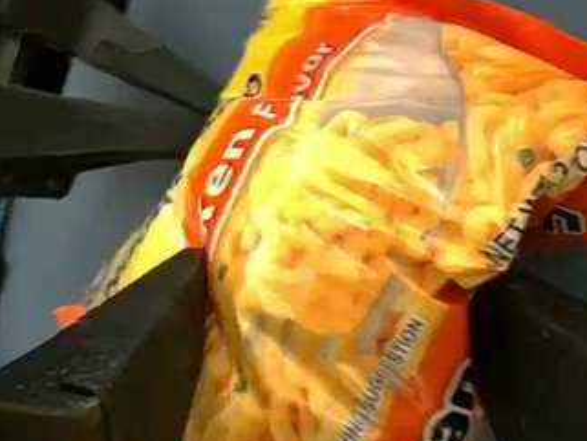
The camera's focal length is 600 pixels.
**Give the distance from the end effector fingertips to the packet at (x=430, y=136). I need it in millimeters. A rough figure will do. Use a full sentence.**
The separation between the fingertips and the packet at (x=430, y=136) measures 33 mm.

